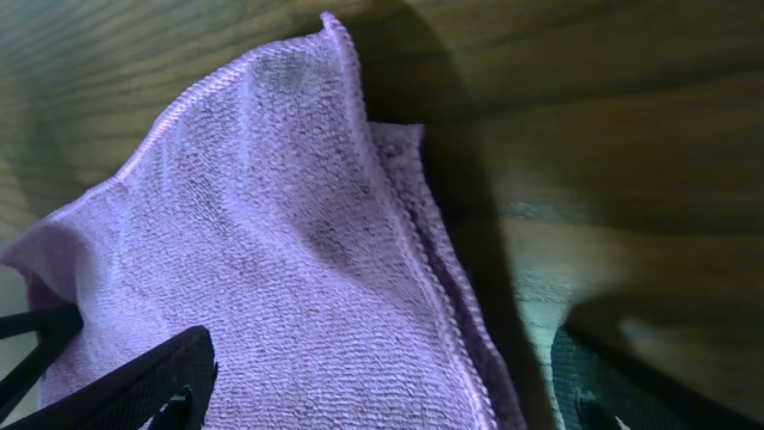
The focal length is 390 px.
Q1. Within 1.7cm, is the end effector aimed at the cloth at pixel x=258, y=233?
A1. No.

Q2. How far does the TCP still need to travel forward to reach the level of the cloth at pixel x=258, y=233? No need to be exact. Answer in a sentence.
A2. The axial distance from the jaws to the cloth at pixel x=258, y=233 is 5cm.

